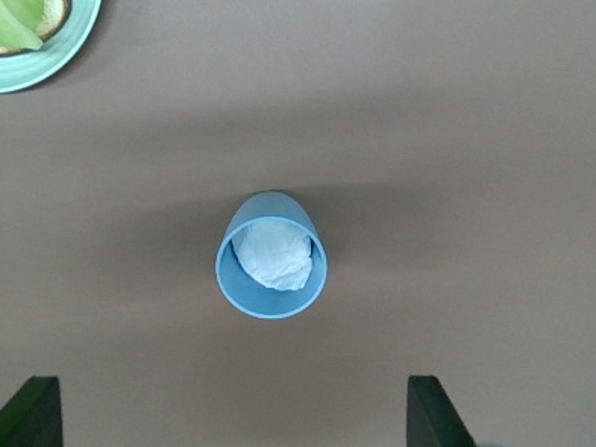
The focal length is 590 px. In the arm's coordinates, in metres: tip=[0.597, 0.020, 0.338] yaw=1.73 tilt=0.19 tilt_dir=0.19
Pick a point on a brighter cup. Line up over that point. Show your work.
Brighter cup: at (257, 300)
Where the gripper would land: (258, 128)
Error right in the image ≈ -0.002 m
Error up in the image ≈ -0.115 m
Image right, in the arm's axes = (cos(yaw), sin(yaw)) = (cos(1.73), sin(1.73)) = (-0.159, 0.987)
Image up, in the arm's axes = (-sin(yaw), cos(yaw)) = (-0.987, -0.159)
Move = error right × image right + error up × image up = -0.002 × (-0.159, 0.987) + (-0.115) × (-0.987, -0.159) = (0.114, 0.016) m
Target = tip + move = (0.597, 0.020) + (0.114, 0.016) = (0.711, 0.036) m
Distance to move = √(0.114² + 0.016²) = 0.115 m
Lined up before moving (within 0.02 m)? 0.115 ≥ 0.02, so no
